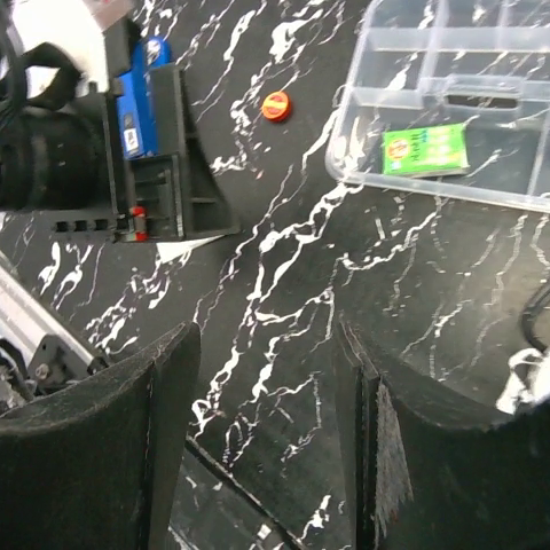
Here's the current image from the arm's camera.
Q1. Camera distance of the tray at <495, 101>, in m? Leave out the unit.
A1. 0.326

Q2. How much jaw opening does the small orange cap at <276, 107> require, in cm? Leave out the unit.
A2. 2.6

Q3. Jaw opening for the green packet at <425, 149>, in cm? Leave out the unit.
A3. 3.4

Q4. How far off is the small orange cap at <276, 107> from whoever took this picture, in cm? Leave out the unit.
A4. 39.6

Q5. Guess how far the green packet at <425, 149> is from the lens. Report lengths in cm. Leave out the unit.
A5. 31.9

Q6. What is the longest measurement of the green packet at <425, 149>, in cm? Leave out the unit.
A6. 5.8

